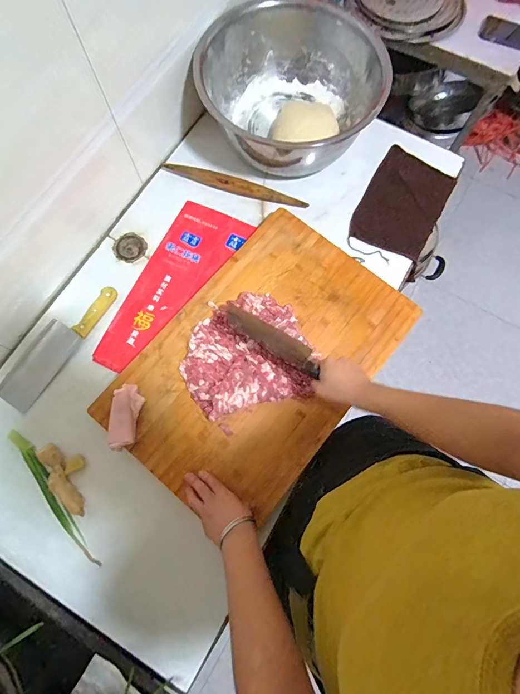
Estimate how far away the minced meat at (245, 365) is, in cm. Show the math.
Opposite edges: (180, 374), (306, 339)
Actual size ~ 24.4 cm
Apparent size = sqrt((306 - 180)**2 + (374 - 339)**2) = 131 px
Focal length ~ 360 px
Distance from the camera = focal length * actual size / apparent size = 360 * 24.4 / 131 = 67.1 cm
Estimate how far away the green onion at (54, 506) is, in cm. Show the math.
Opposite edges: (14, 430), (91, 562)
Actual size ~ 26.8 cm
Apparent size = sqrt((91 - 14)**2 + (562 - 430)**2) = 153 px
Distance from the camera = focal length * actual size / apparent size = 360 * 26.8 / 153 = 63.1 cm
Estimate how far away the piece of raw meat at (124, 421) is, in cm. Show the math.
Opposite edges: (130, 384), (119, 450)
Actual size ~ 11.9 cm
Apparent size = sqrt((130 - 119)**2 + (450 - 384)**2) = 67 px
Distance from the camera = focal length * actual size / apparent size = 360 * 11.9 / 67 = 63.9 cm
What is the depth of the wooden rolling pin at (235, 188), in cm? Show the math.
Opposite edges: (162, 164), (308, 207)
Actual size ~ 34.0 cm
Apparent size = sqrt((308 - 162)**2 + (207 - 164)**2) = 152 px
Distance from the camera = focal length * actual size / apparent size = 360 * 34.0 / 152 = 80.5 cm
